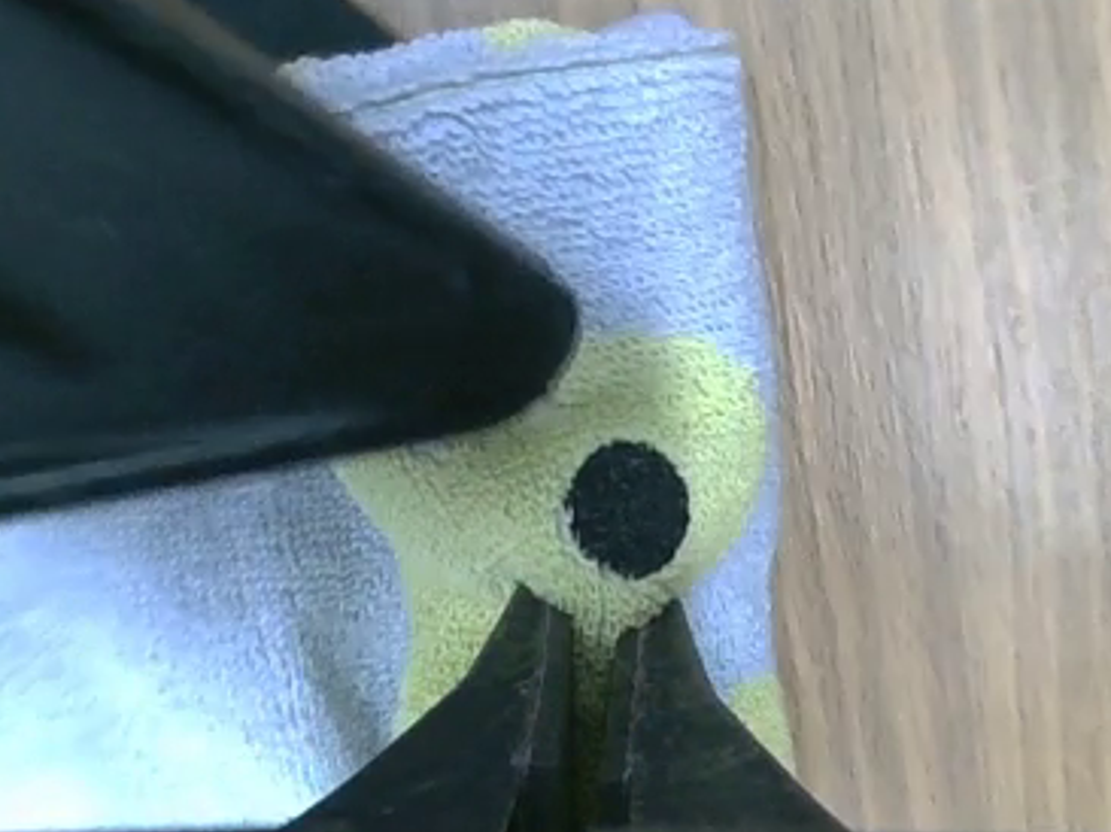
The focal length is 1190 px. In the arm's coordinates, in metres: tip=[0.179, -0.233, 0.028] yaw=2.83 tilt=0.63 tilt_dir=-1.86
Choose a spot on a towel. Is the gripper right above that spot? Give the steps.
Towel: pixel (174, 660)
Going straight down, the gripper lands at: (614, 560)
Error right in the picture ≈ -0.063 m
Error up in the picture ≈ -0.014 m
Picture right, in the arm's axes = (cos(yaw), sin(yaw)) = (cos(2.83), sin(2.83)) = (-0.952, 0.307)
Picture up, in the arm's axes = (-sin(yaw), cos(yaw)) = (-0.307, -0.952)
Move = error right · picture right + error up · picture up = -0.063 · (-0.952, 0.307) + (-0.014) · (-0.307, -0.952) = (0.064, -0.006) m
Target = tip + move = (0.179, -0.233) + (0.064, -0.006) = (0.243, -0.239) m
Distance to move = √(0.064² + (-0.006)²) = 0.064 m
Lined up (within 0.02 m)? 0.064 ≥ 0.02, so no
